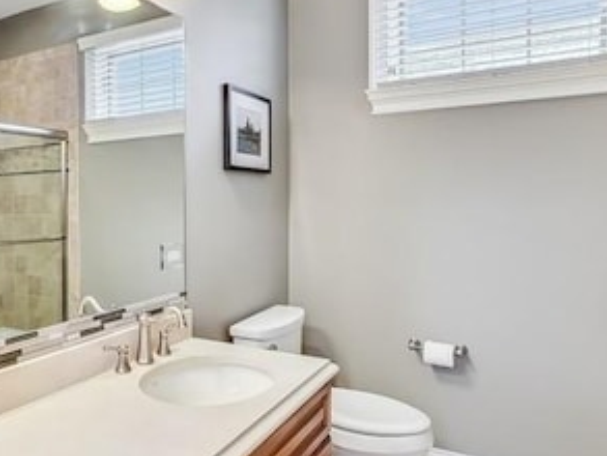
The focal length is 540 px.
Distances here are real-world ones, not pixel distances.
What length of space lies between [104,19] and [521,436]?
237cm

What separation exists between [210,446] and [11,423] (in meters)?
0.45

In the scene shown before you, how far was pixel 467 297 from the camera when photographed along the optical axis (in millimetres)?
2634

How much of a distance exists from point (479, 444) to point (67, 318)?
1.98 meters

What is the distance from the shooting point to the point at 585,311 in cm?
249

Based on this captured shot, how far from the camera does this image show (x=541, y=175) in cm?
252

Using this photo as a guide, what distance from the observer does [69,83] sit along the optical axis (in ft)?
4.65

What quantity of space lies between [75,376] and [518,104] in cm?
209

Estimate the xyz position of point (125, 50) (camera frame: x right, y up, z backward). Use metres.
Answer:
(-0.58, 0.58, -1.66)

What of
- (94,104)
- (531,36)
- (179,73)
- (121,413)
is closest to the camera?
(121,413)

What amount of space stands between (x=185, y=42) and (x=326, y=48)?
3.36 ft

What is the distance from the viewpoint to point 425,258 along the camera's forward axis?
269 centimetres

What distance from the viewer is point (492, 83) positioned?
252cm

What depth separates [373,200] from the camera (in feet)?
9.03

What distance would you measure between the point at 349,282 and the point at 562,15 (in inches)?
56.4

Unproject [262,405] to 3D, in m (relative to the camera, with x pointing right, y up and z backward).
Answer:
(-0.11, -0.43, -1.32)

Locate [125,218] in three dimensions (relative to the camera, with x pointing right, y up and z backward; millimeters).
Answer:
(-598, 31, -1707)

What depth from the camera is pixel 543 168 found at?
2513mm

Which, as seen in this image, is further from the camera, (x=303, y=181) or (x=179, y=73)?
(x=303, y=181)

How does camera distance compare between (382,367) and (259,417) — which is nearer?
(259,417)

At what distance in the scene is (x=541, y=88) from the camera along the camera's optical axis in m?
2.47

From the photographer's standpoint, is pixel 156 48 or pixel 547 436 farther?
pixel 547 436

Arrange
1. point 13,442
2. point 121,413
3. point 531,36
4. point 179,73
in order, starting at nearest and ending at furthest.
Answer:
point 13,442 < point 121,413 < point 179,73 < point 531,36
